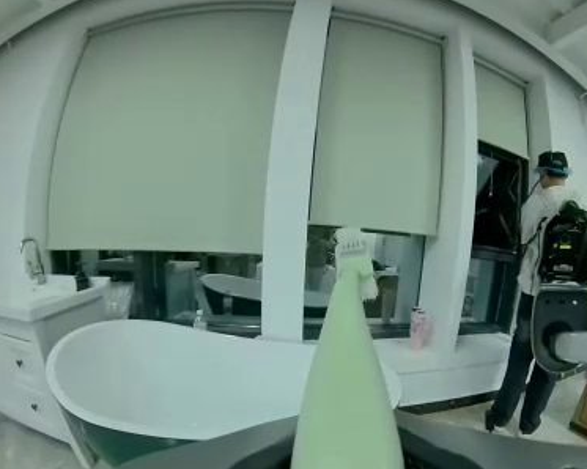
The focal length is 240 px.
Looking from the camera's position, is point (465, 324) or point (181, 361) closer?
point (181, 361)

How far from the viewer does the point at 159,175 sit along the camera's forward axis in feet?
4.194

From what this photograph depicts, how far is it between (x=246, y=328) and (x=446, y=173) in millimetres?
1557

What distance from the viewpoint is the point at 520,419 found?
0.695 meters

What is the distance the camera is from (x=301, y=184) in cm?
113.4

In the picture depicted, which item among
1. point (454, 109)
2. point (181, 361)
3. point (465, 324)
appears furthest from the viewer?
point (465, 324)

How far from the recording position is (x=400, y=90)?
4.247 ft

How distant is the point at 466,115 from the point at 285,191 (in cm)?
110.8

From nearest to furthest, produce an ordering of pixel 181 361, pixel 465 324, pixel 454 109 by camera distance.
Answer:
pixel 181 361
pixel 454 109
pixel 465 324

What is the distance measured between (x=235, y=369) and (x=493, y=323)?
1964mm

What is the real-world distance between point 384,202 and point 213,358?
3.896ft

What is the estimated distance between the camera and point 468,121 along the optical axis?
3.633 feet

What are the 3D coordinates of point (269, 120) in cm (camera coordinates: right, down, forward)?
(-13.8, -60.8, 127.6)

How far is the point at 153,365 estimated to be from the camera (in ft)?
2.994

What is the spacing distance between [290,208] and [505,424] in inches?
69.15

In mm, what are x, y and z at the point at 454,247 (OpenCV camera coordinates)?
(869, 44, 1116)

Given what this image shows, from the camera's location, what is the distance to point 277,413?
929 mm

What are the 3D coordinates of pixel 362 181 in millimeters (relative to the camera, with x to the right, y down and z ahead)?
(367, -298, 1276)

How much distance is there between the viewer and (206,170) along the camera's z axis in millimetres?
1273

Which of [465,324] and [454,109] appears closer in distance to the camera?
[454,109]

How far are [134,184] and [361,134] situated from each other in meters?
1.267

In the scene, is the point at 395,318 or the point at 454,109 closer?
the point at 454,109

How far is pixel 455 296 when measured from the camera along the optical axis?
3.509ft
